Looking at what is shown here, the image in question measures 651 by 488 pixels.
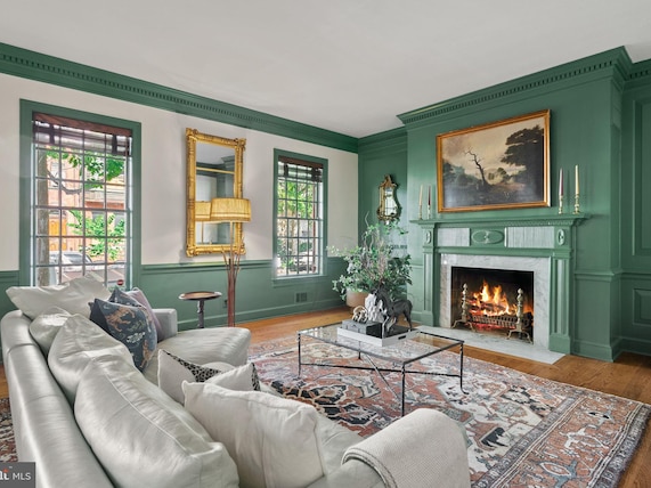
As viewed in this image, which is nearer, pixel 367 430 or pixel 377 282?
pixel 367 430

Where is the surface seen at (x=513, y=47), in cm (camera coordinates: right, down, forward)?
(171, -179, 352)

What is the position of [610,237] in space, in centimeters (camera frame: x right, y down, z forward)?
(273, -6, 373)

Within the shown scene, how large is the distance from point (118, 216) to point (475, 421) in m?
4.02

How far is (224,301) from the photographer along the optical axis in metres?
5.02

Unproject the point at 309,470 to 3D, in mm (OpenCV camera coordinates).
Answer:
(-37, 521, 887)

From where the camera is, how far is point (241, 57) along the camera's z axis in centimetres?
369

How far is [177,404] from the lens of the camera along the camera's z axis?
3.41 feet

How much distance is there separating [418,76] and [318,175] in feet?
8.16

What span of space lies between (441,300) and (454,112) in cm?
239

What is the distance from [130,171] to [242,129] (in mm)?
1574

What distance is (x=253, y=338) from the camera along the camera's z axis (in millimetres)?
4448

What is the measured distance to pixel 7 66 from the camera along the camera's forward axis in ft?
11.5

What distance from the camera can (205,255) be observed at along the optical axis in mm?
4894

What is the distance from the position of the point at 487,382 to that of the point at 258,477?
106 inches

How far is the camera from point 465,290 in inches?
196

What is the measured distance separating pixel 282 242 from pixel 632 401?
14.3 feet

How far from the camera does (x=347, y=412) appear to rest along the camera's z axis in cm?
257

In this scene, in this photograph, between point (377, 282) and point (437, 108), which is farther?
point (437, 108)

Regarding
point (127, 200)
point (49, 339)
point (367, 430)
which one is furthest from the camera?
point (127, 200)

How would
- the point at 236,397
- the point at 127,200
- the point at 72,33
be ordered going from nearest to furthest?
the point at 236,397 < the point at 72,33 < the point at 127,200

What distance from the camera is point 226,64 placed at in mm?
3841

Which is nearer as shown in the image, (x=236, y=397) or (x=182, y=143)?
(x=236, y=397)
